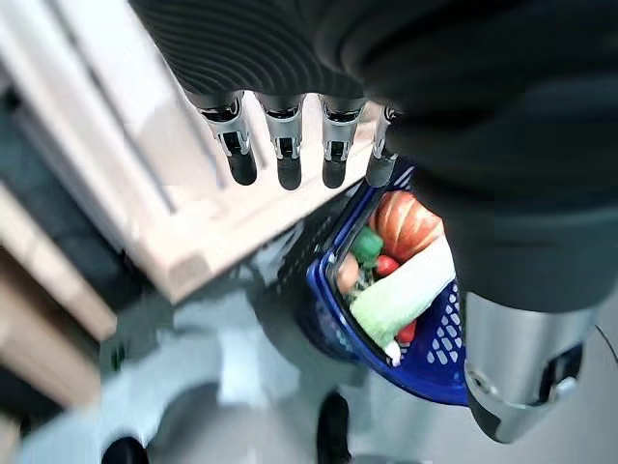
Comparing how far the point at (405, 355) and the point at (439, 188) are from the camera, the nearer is the point at (439, 188).
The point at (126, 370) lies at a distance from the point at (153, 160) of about 47.3 cm.
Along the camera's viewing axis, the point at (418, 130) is 6.0 cm out.
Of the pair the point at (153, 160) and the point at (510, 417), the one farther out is the point at (153, 160).
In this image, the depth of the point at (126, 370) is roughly 61.5 cm.
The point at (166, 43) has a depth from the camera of 7.3 cm.
